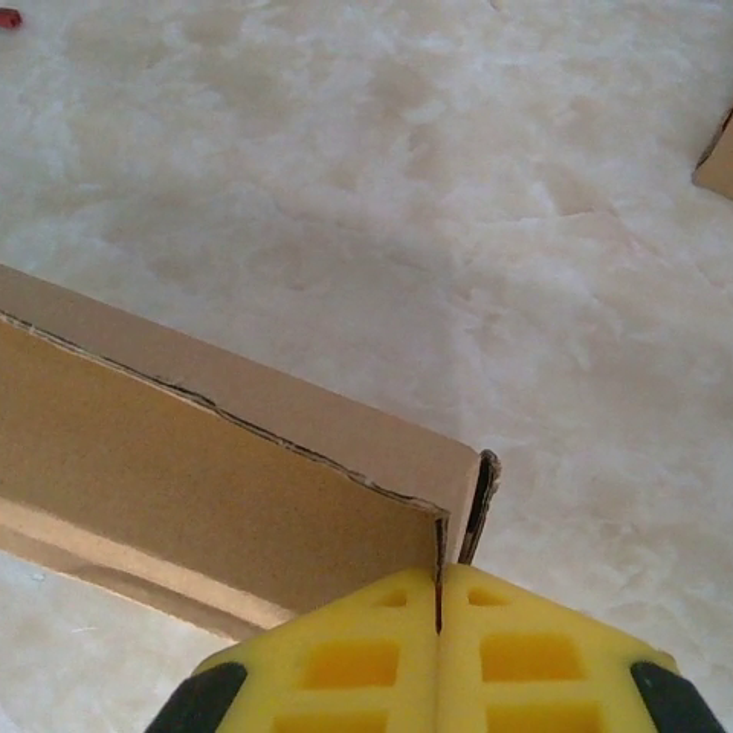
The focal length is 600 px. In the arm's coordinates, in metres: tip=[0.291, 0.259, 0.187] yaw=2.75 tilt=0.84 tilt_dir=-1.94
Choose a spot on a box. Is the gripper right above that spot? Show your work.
Box: pixel (170, 472)
Going straight down, the gripper lands at: (441, 613)
Offset right in the picture ~ -0.055 m
Offset up in the picture ~ 0.026 m
Picture right, in the arm's axes = (cos(yaw), sin(yaw)) = (cos(2.75), sin(2.75)) = (-0.924, 0.382)
Picture up, in the arm's axes = (-sin(yaw), cos(yaw)) = (-0.382, -0.924)
Move = offset right * picture right + offset up * picture up = -0.055 * (-0.924, 0.382) + 0.026 * (-0.382, -0.924) = (0.041, -0.045) m
Goal = tip + move = (0.291, 0.259) + (0.041, -0.045) = (0.332, 0.214) m
Distance to move = sqrt(0.041**2 + (-0.045)**2) = 0.061 m
Lined up (within 0.02 m)? 0.061 >= 0.02, so no
